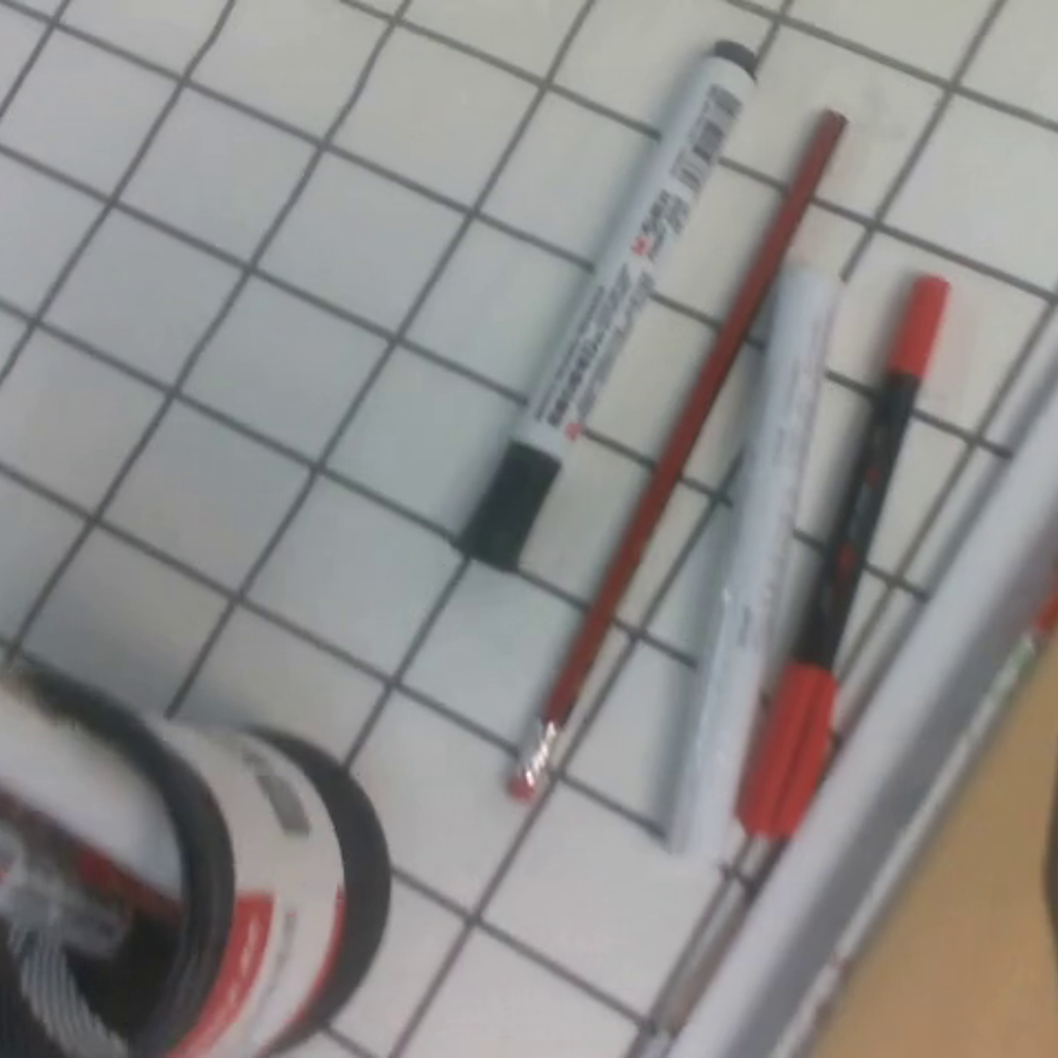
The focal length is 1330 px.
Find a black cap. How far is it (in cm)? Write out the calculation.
Location: (497, 530)
Edges: (483, 561), (538, 451)
Apparent size = √((538 − 483)² + (561 − 451)²) = 123 px
Real size ≈ 3.1 cm
Distance = focal length × real size ÷ apparent size = 1330 × 3.1 ÷ 123 = 33.5 cm
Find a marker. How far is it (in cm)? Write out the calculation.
Location: (620, 287)
Edges: (482, 561), (739, 46)
Apparent size = √((739 − 482)² + (561 − 46)²) = 576 px
Real size ≈ 14.9 cm
Distance = focal length × real size ÷ apparent size = 1330 × 14.9 ÷ 576 = 34.4 cm
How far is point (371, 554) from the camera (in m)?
0.340
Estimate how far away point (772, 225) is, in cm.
33.3
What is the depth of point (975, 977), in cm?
27.0
